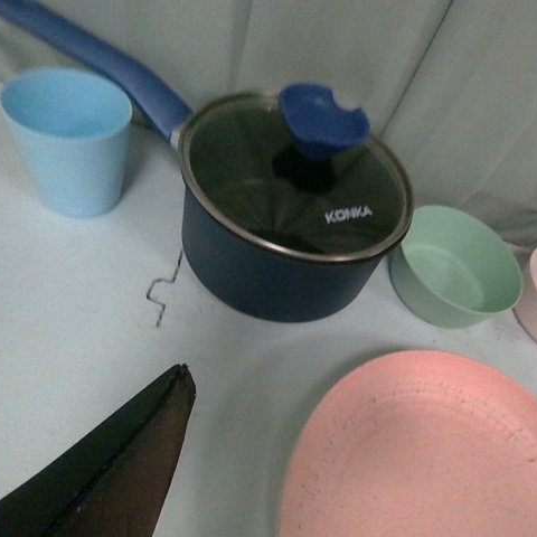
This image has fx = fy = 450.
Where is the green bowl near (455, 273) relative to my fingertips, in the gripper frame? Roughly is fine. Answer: Measured from the fingertips in gripper coordinates, the green bowl near (455, 273) lies 12 centimetres to the right, 14 centimetres down and 30 centimetres forward.
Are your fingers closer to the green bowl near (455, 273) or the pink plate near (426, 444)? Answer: The pink plate.
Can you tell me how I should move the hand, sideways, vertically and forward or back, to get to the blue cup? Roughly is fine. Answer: Left by 20 centimetres, then up by 1 centimetre, then forward by 26 centimetres.
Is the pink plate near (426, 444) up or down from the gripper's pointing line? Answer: For pointing at the pink plate near (426, 444), the required vertical shift in the end effector's frame is down.
